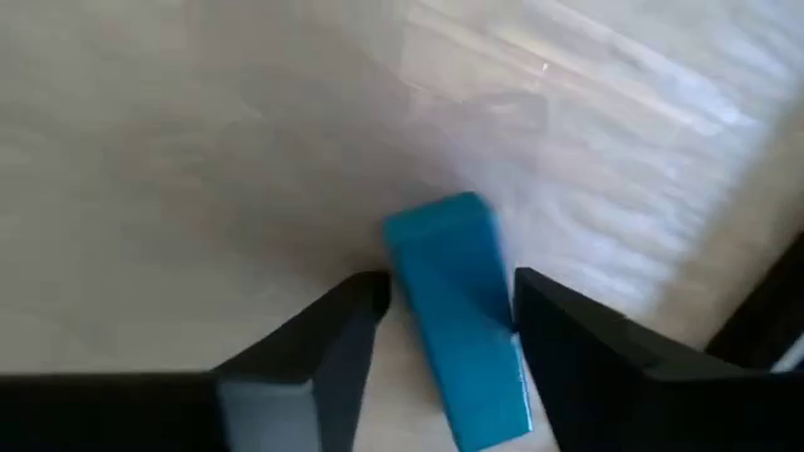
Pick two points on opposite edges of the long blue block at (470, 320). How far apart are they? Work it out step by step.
True size ≈ 2.2 cm
Edge pixels: (422, 337), (509, 308)
Size in the image = sqrt((509 - 422)^2 + (337 - 308)^2) = 92 px
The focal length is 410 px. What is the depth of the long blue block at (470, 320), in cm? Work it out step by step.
Depth = focal length * true size / size in the image = 410 * 2.2 / 92 = 9.8 cm
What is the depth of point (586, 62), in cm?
8.9
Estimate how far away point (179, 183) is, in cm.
8.6
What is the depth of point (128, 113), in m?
0.078
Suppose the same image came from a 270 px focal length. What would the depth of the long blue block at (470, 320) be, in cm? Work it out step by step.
Depth = focal length * true size / size in the image = 270 * 2.2 / 92 = 6.5 cm
